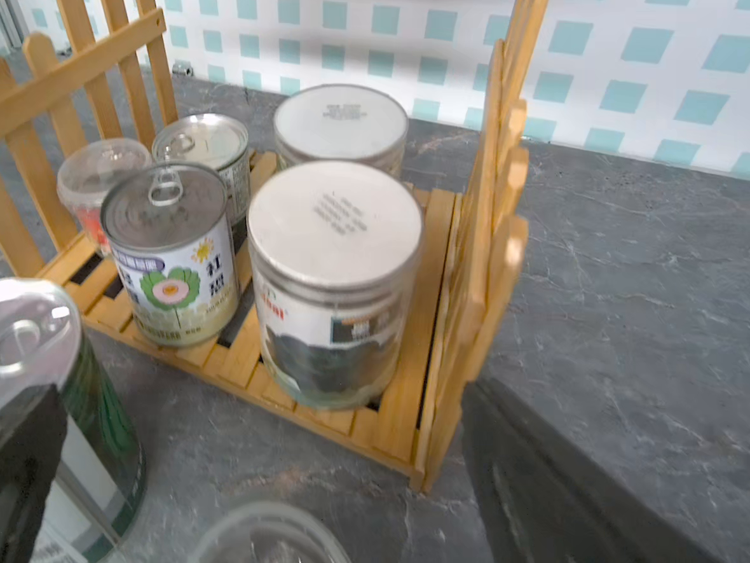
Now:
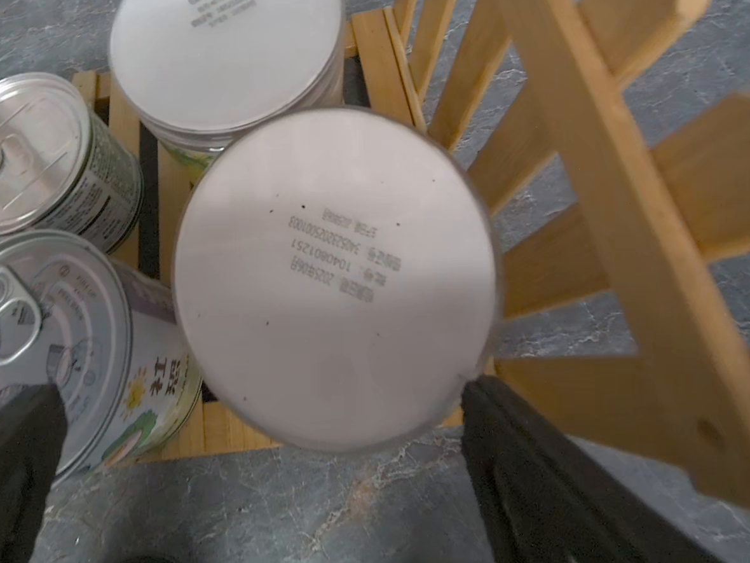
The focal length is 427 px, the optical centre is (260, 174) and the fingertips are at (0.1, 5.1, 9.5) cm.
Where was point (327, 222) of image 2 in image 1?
[341, 202]
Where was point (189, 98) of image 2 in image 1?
[304, 137]
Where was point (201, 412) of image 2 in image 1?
[211, 348]
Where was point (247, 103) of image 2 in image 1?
[331, 150]
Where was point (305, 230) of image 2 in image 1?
[328, 200]
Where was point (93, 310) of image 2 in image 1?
[206, 204]
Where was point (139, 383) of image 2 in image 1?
[208, 247]
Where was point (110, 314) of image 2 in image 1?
[214, 207]
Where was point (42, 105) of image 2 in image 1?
[224, 135]
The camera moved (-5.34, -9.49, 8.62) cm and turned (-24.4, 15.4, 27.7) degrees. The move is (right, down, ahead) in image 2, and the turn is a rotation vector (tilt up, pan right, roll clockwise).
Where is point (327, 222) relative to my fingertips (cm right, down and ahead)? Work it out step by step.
In image 1: (341, 202)
Lens distortion: small
Without the rotation = (341, 202) rotated by (24.4, -15.4, -27.7) degrees = (188, 4)
Disparity in y = 4 − 222 = -218 px
Pixels from centre = 4 − 174 = -170 px
Depth = (focal length × move down − pixels from centre × move ahead) / disparity = (427 × (-9.49) − (-170) × 8.62) / (-218) = (-4052.23 − (-1465.4)) / (-218) = -2586.83 / (-218) = 11.9 cm
Right of the camera = (x − centre x) × depth / focal length = (327 − 260) × 11.9 / 427 = 1.9 cm
Down from the camera = (y − centre y) × depth / focal length = (222 − 174) × 11.9 / 427 = 1.3 cm
From the fingertips = (right, down, depth) − fingertips = (1.9, 1.3, 11.9) − (0.1, 5.1, 9.5) = (1.8, -3.8, 2.4) cm
Would closing now pinch that exact spot? no
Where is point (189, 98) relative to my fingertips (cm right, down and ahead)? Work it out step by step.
In image 1: (304, 137)
Lens distortion: small
Without the rotation = (304, 137) rotated by (24.4, -15.4, -27.7) degrees = (114, -51)
Disparity in y = -51 − 98 = -149 px
Pixels from centre = -51 − 174 = -225 px
Depth = (focal length × move down − pixels from centre × move ahead) / disparity = (427 × (-9.49) − (-225) × 8.62) / (-149) = (-4052.23 − (-1939.5)) / (-149) = -2112.73 / (-149) = 14.2 cm
Right of the camera ≈ -2.4 cm
Down from the camera ≈ -2.3 cm
From the fingertips = (right, down, depth) − fingertips = (-2.4, -2.3, 14.2) − (0.1, 5.1, 9.5) = (-2.5, -7.4, 4.7) cm
Would closing now pinch that exact spot? no
